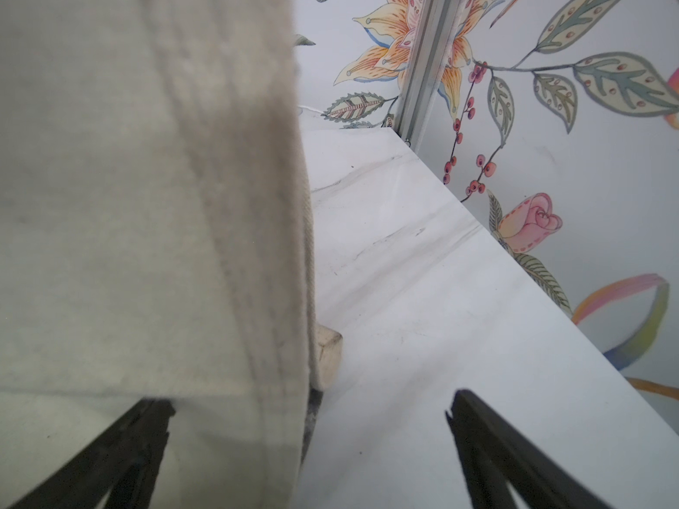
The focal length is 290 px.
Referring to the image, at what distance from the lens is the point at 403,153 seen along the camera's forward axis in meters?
0.416

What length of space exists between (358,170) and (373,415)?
0.269 m

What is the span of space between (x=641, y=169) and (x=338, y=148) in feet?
0.958

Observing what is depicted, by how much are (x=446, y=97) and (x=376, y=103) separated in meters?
0.108

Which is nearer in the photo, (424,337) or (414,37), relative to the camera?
(424,337)

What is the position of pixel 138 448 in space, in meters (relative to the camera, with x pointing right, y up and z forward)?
(-0.055, -0.049, 0.076)

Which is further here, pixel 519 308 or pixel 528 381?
pixel 519 308

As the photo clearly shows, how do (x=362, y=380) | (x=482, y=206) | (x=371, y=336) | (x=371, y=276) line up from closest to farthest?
1. (x=362, y=380)
2. (x=371, y=336)
3. (x=371, y=276)
4. (x=482, y=206)

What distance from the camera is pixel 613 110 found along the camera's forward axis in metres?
0.260

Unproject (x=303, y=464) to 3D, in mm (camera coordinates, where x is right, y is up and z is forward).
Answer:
(-20, -102, 156)

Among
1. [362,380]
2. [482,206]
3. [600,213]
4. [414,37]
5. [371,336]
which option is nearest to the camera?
[362,380]

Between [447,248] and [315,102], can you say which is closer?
[447,248]

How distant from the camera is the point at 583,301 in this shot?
0.975ft

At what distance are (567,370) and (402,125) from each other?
39.6cm

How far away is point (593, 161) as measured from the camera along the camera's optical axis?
0.277m

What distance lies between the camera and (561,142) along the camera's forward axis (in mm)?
300

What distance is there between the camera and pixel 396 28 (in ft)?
1.374

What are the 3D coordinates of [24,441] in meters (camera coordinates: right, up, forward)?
(-0.156, -0.087, 0.131)

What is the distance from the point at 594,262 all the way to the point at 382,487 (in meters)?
0.264

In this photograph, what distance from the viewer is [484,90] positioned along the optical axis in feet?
1.222

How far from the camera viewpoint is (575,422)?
0.645ft

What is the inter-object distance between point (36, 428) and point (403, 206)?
0.323 m

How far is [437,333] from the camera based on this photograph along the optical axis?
0.224m
